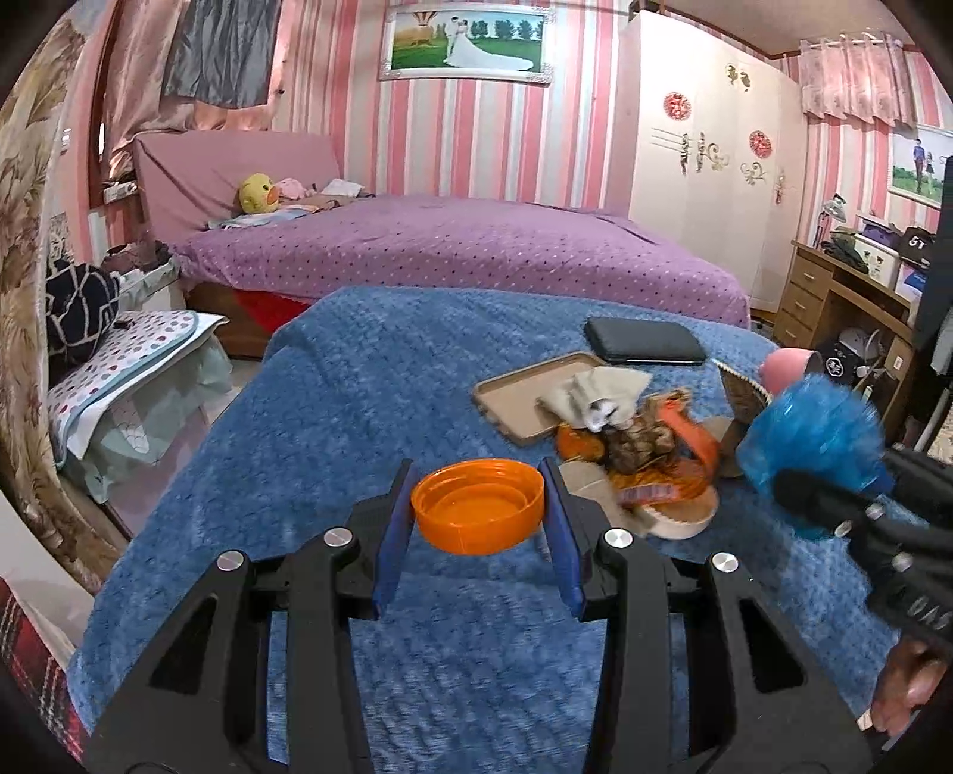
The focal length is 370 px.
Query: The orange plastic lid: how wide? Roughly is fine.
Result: Something like 4 centimeters.
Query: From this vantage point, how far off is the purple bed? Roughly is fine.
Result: Roughly 98 centimeters from the viewpoint.
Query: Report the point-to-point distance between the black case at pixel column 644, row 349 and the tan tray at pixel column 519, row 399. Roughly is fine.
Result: roughly 18 centimeters
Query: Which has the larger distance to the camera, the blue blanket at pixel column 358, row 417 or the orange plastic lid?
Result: It's the blue blanket.
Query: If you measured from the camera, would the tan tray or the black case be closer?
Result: Going with the tan tray.
